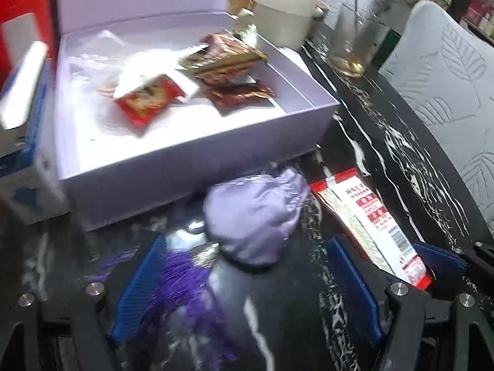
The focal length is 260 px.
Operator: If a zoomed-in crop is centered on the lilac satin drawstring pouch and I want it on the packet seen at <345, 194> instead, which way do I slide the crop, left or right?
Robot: Right
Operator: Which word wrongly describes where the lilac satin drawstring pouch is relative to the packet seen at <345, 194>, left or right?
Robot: Right
